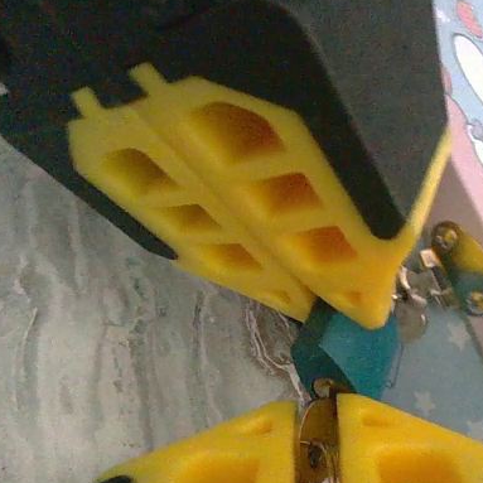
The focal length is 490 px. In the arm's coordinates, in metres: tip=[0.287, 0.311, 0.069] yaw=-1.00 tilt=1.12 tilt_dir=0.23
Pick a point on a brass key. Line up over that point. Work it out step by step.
Brass key: at (314, 455)
Spot straight below the gripper: (317, 422)
Offset right in the picture: about -0.006 m
Offset up in the picture: about -0.008 m
Picture right, in the arm's axes = (cos(yaw), sin(yaw)) = (cos(-1.00), sin(-1.00)) = (0.540, -0.841)
Picture up, in the arm's axes = (-sin(yaw), cos(yaw)) = (0.841, 0.540)
Move = offset right * picture right + offset up * picture up = -0.006 * (0.540, -0.841) + (-0.008) * (0.841, 0.540) = (-0.010, 0.001) m
New position = tip + move = (0.287, 0.311) + (-0.010, 0.001) = (0.277, 0.312) m
Length of the move = sqrt((-0.010)^2 + 0.001^2) = 0.010 m
Lined up before the move (within 0.02 m)? 0.010 < 0.02, so yes
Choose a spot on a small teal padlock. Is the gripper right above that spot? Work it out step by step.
Small teal padlock: at (352, 354)
Spot straight below the gripper: (317, 422)
Offset right in the picture: about 0.001 m
Offset up in the picture: about 0.010 m
Picture right, in the arm's axes = (cos(yaw), sin(yaw)) = (cos(-1.00), sin(-1.00)) = (0.540, -0.841)
Picture up, in the arm's axes = (-sin(yaw), cos(yaw)) = (0.841, 0.540)
Move = offset right * picture right + offset up * picture up = 0.001 * (0.540, -0.841) + 0.010 * (0.841, 0.540) = (0.009, 0.005) m
New position = tip + move = (0.287, 0.311) + (0.009, 0.005) = (0.296, 0.316) m
Length of the move = sqrt(0.009^2 + 0.005^2) = 0.010 m
Lined up (within 0.02 m)? 0.010 < 0.02, so yes
